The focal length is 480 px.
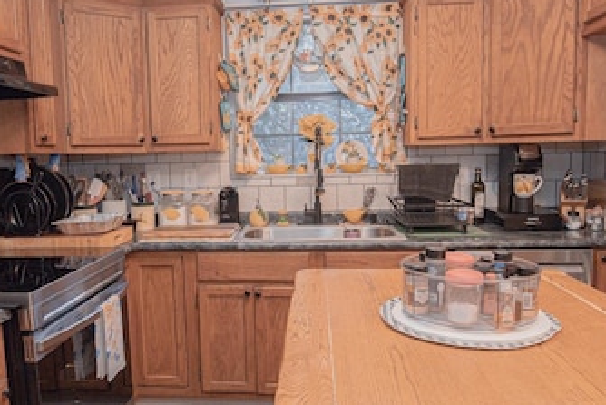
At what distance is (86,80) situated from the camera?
104 inches

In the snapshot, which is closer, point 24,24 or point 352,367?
point 352,367

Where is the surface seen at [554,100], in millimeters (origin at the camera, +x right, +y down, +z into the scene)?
(1312, -534, 2637)

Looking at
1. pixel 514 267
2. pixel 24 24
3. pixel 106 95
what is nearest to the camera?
pixel 514 267

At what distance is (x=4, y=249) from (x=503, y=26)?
277 cm

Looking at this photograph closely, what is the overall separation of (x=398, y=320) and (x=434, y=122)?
184cm

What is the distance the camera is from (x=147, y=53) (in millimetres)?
2744

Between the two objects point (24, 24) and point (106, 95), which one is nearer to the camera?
point (24, 24)

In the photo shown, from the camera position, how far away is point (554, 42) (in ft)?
8.56

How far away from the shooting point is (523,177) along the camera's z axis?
2747 mm

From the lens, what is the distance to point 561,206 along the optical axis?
9.11 feet

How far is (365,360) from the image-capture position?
100 cm

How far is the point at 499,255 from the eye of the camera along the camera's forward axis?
126 cm

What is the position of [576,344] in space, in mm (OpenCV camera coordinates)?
(591, 309, 1090)

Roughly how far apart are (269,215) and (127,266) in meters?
0.97

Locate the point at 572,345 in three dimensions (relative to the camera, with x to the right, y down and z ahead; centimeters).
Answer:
(58, 31, 108)

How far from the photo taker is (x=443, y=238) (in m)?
2.51

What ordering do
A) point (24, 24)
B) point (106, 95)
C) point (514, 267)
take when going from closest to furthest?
point (514, 267)
point (24, 24)
point (106, 95)

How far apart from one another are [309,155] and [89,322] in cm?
178

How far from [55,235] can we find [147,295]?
56cm

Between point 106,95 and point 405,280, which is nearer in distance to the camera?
point 405,280

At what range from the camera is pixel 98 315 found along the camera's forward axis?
6.03ft

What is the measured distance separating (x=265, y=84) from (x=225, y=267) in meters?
1.21
